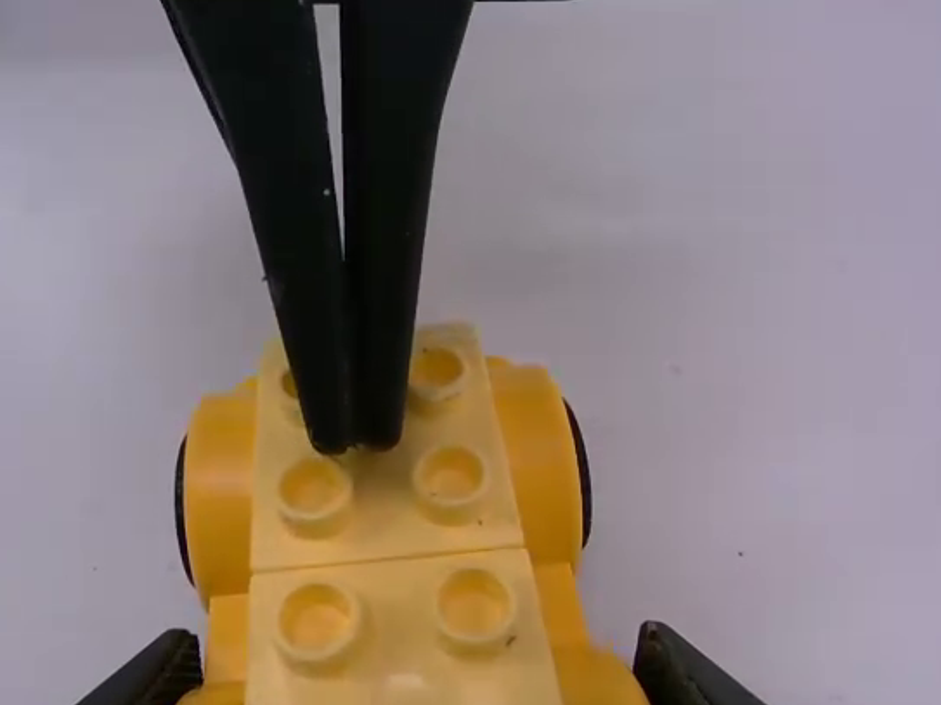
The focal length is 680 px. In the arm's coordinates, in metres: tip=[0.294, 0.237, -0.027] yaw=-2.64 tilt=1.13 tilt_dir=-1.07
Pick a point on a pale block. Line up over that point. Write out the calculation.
Pale block: pixel (383, 511)
Spot straight below the gripper: (416, 667)
Offset right in the picture ≈ -0.003 m
Offset up in the picture ≈ 0.009 m
Picture right, in the arm's axes = (cos(yaw), sin(yaw)) = (cos(-2.64), sin(-2.64)) = (-0.877, -0.481)
Picture up, in the arm's axes = (-sin(yaw), cos(yaw)) = (0.481, -0.877)
Move = offset right × picture right + offset up × picture up = -0.003 × (-0.877, -0.481) + 0.009 × (0.481, -0.877) = (0.007, -0.006) m
Target = tip + move = (0.294, 0.237) + (0.007, -0.006) = (0.301, 0.231) m
Length of the move = √(0.007² + (-0.006)²) = 0.009 m
Lined up before the move (within 0.02 m)? 0.009 < 0.02, so yes
